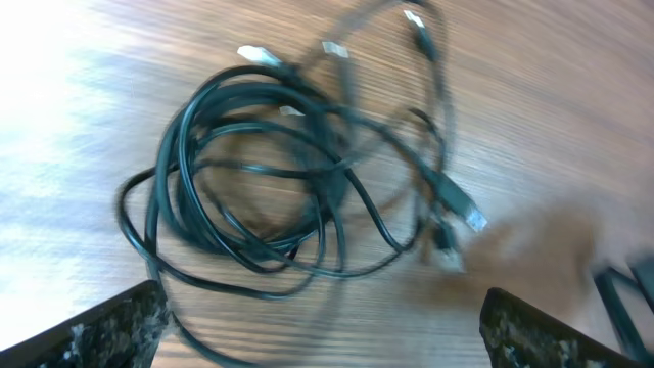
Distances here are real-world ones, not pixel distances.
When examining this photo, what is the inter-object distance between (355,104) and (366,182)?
0.149 feet

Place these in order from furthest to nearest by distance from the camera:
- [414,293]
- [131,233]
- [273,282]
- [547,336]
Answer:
[414,293], [273,282], [131,233], [547,336]

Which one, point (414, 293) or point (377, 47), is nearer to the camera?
point (377, 47)

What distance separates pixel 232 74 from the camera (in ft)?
0.54

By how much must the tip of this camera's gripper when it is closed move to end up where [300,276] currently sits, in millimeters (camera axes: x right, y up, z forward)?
(-14, -19, 94)

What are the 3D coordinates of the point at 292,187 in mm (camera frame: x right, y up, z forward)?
(-19, -1, 183)

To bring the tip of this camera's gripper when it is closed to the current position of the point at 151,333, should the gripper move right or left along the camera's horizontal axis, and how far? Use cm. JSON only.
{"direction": "left", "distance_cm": 4.7}

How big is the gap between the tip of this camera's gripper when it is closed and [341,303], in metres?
0.11

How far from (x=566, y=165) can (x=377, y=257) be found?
0.547 ft

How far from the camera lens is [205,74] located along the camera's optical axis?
164 mm

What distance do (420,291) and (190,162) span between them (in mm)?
161

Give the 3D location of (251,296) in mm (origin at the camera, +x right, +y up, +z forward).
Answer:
(-41, -61, 182)

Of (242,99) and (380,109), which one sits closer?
(242,99)

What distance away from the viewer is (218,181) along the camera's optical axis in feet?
0.56

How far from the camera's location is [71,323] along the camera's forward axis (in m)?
0.07

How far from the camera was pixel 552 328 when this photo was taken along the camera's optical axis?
0.07 metres

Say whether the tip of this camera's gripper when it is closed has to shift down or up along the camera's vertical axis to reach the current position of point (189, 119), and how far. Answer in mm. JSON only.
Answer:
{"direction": "up", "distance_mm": 65}

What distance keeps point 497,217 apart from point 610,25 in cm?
17.3

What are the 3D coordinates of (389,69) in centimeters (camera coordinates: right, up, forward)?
(3.7, 6.8, 19.5)

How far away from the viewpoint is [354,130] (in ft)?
0.63

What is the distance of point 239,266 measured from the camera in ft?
0.58

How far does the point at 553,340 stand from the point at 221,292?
0.15 meters

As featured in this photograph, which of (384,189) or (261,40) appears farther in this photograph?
(384,189)

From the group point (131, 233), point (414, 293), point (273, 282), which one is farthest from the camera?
point (414, 293)

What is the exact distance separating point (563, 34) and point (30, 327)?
1.184 ft

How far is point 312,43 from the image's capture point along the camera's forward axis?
17.9cm

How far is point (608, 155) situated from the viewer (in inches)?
10.29
